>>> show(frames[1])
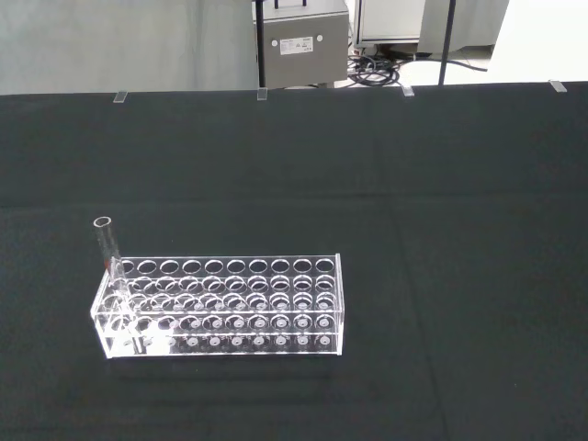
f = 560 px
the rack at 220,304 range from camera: 24.2 inches.
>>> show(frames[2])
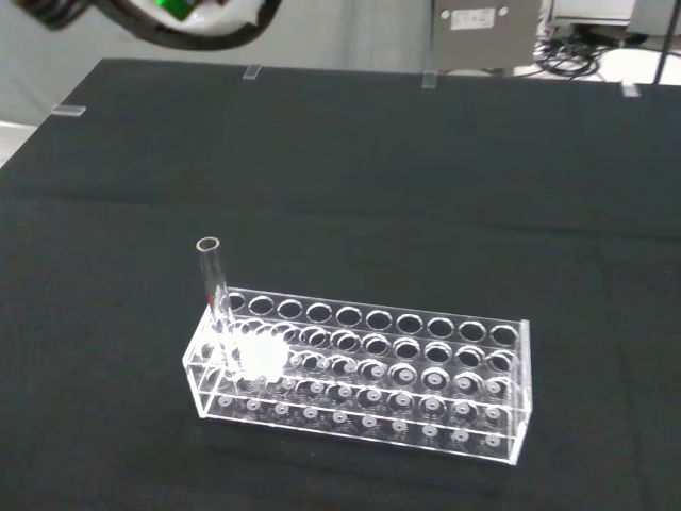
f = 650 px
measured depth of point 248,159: 31.2 inches.
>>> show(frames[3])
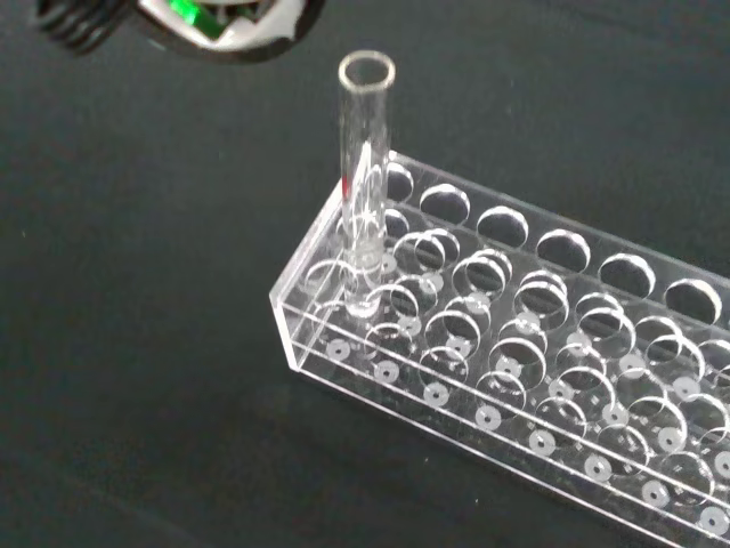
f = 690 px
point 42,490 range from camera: 11.3 inches.
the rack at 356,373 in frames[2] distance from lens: 20.3 inches.
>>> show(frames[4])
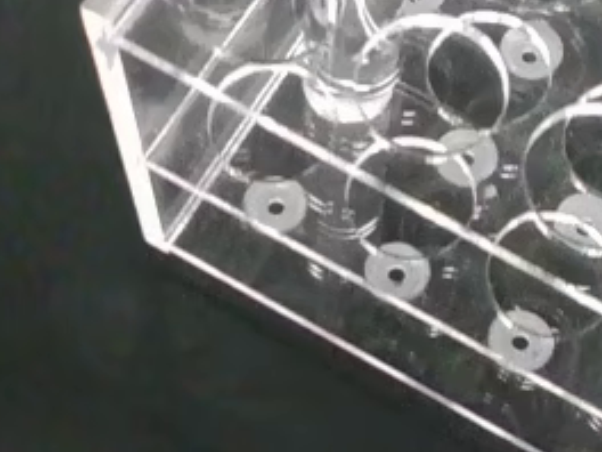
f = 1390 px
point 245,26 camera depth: 7.5 inches.
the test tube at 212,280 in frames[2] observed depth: 18.4 inches.
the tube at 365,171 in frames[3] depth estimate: 8.9 inches.
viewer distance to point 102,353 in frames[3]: 12.4 inches.
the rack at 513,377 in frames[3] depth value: 11.9 inches.
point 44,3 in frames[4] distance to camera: 10.2 inches.
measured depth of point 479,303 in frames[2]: 24.0 inches.
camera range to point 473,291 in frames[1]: 26.3 inches.
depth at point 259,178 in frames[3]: 14.2 inches.
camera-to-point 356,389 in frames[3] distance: 12.0 inches.
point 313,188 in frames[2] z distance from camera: 29.4 inches.
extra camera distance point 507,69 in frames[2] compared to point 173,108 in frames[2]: 48.2 inches.
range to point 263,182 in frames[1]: 32.9 inches.
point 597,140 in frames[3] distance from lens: 14.7 inches.
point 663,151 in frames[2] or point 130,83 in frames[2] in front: Point 663,151 in frames[2].
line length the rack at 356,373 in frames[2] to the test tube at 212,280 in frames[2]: 5.4 inches.
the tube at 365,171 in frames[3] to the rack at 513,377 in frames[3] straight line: 4.9 inches.
